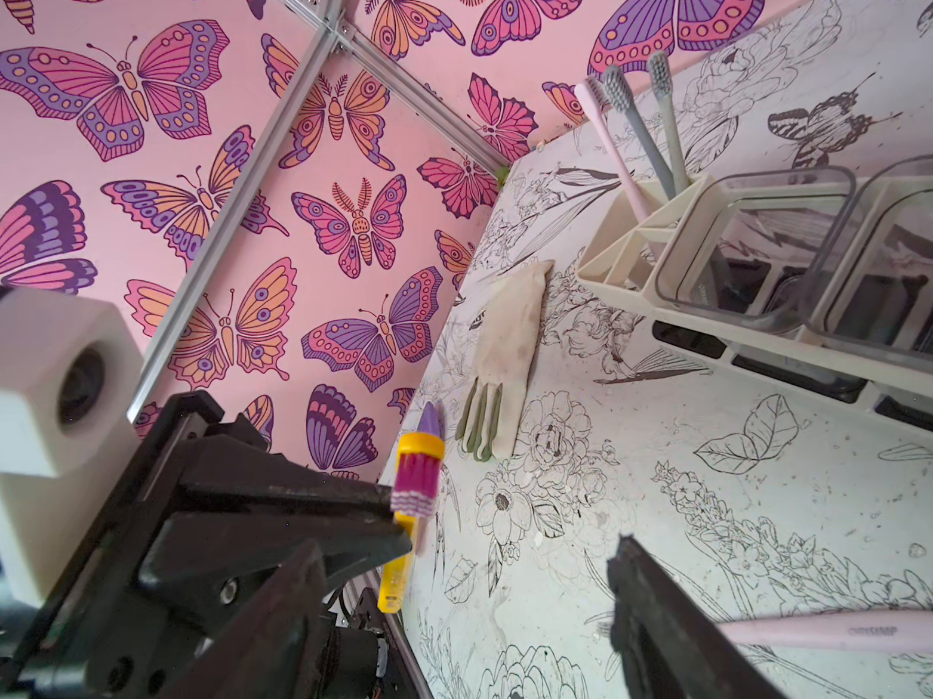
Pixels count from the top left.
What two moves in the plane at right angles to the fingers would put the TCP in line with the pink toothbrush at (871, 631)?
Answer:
192 mm to the right, 116 mm down
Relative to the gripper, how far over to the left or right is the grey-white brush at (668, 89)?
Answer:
109 mm to the right
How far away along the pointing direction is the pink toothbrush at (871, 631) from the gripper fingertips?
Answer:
about 52 mm
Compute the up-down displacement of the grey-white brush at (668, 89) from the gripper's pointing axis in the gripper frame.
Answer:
101 mm up
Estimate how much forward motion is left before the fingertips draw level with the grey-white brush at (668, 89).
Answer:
about 191 mm
